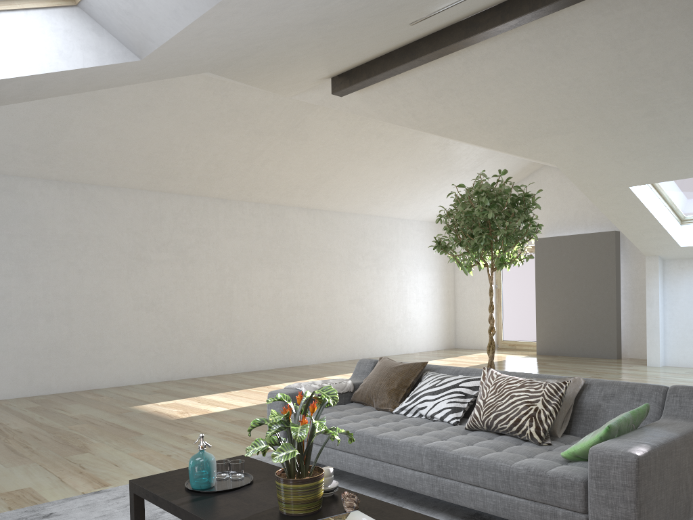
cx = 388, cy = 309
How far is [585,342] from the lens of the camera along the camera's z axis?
429 inches

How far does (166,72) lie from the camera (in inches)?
151

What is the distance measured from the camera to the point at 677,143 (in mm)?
6479

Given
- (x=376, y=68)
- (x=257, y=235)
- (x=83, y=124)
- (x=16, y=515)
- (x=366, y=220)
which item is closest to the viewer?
(x=16, y=515)

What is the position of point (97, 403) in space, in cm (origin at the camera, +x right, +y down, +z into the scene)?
(-336, 109, 694)

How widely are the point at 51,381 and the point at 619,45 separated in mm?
7599

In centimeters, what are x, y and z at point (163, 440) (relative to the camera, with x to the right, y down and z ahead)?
(-188, 109, 502)

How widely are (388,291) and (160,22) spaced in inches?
362

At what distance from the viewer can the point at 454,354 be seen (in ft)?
39.4

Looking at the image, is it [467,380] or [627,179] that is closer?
[467,380]

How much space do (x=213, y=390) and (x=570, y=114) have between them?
17.9ft

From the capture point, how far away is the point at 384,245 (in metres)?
11.9

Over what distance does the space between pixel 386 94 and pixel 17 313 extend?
5.28 metres

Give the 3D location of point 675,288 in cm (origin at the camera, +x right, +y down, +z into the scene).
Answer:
(442, -32, 923)

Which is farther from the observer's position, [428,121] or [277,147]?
[277,147]

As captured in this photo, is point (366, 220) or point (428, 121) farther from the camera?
point (366, 220)

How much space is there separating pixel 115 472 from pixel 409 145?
6921 mm

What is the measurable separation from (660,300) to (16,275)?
29.7ft

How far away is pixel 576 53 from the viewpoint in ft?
18.3

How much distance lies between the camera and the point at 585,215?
36.6 ft

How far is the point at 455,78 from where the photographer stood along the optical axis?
20.8 ft

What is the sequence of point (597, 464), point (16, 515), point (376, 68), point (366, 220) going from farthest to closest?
point (366, 220) > point (376, 68) > point (16, 515) > point (597, 464)

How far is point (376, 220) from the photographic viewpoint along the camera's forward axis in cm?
1179
